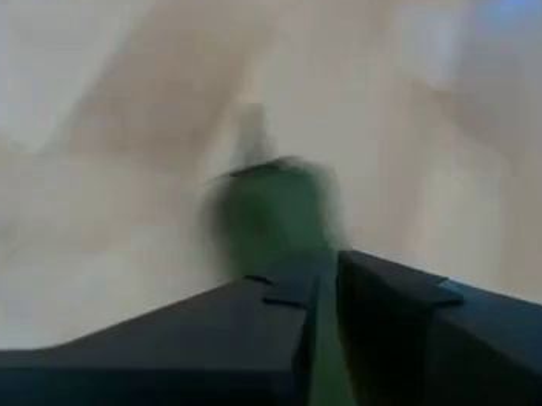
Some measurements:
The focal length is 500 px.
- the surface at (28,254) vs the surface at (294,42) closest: The surface at (28,254)
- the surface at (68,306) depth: 0.156 m
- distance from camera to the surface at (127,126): 0.182 m
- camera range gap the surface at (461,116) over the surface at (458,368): 0.195 m
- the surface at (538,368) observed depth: 0.048 m
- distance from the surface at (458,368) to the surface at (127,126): 0.151 m
